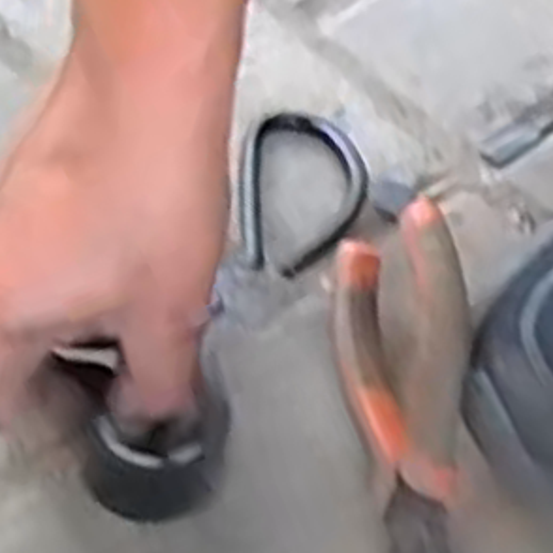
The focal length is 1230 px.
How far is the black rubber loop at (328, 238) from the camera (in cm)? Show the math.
Endpoints: (292, 110), (292, 277)
Real size: about 6.1 cm
Size in the image = 277 - 110 = 167 px
Distance = focal length * real size / size in the image = 1230 * 6.1 / 167 = 44.9 cm
